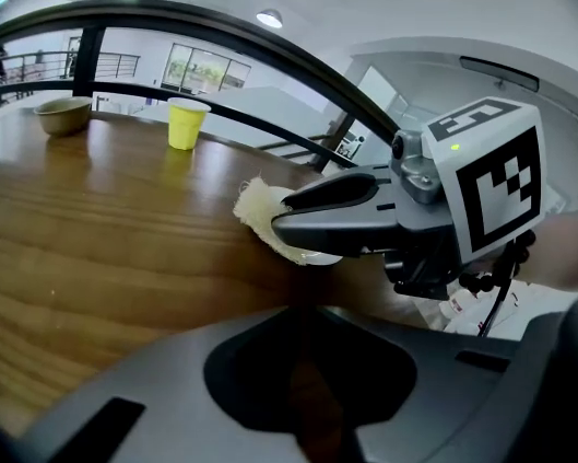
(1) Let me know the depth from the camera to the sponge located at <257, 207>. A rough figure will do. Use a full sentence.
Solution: From where the picture was taken, the sponge located at <257, 207> is about 0.15 m away.
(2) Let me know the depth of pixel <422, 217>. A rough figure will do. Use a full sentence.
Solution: From where the picture was taken, pixel <422, 217> is about 0.07 m away.
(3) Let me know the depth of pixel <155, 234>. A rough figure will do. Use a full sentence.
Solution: From where the picture was taken, pixel <155, 234> is about 0.14 m away.
